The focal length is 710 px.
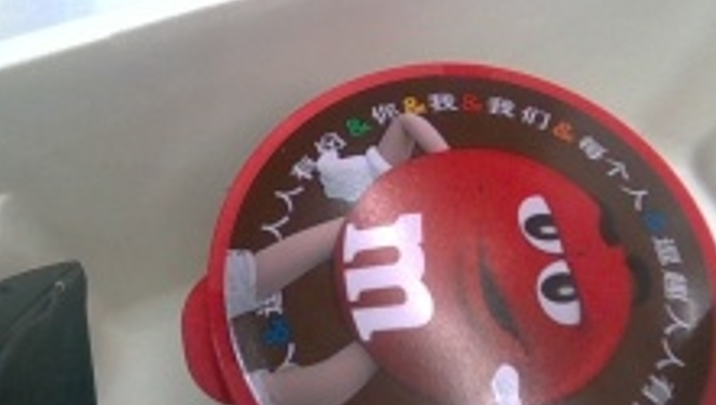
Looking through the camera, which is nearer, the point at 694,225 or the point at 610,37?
the point at 694,225

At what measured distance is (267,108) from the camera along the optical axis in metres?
0.117

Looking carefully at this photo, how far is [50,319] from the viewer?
0.261 feet

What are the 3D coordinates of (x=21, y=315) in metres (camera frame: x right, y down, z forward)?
(-0.037, 0.013, 0.076)

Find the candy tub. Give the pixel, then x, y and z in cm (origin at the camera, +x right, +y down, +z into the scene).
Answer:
[468, 312], at (1.3, 1.3, 8.2)

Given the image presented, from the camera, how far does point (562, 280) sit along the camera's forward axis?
85 mm

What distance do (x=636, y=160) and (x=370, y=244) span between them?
0.033m

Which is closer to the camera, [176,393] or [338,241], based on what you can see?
[338,241]

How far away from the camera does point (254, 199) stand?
89 millimetres

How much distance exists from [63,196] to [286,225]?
4.7 centimetres

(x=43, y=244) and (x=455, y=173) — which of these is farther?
(x=43, y=244)

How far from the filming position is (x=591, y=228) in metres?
0.089

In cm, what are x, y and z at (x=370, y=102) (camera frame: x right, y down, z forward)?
(0.2, -1.3, 9.7)

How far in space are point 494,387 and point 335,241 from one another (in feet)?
0.082

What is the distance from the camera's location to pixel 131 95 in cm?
10.2

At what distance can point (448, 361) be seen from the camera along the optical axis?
7.9cm

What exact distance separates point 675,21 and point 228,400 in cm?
12.3

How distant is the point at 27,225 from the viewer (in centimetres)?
11.2
